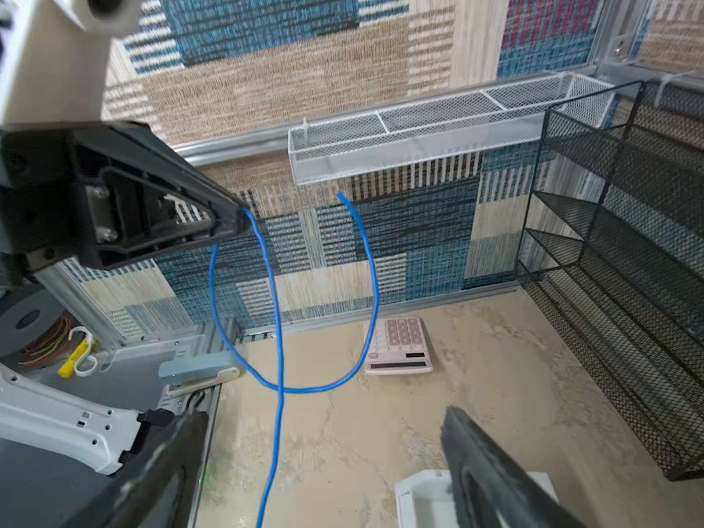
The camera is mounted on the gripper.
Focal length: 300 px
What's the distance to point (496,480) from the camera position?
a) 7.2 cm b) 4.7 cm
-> a
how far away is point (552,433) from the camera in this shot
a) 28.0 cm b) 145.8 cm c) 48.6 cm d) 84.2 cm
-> c
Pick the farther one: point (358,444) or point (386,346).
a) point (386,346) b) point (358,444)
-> a
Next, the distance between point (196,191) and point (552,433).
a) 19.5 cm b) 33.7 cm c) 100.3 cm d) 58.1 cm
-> d
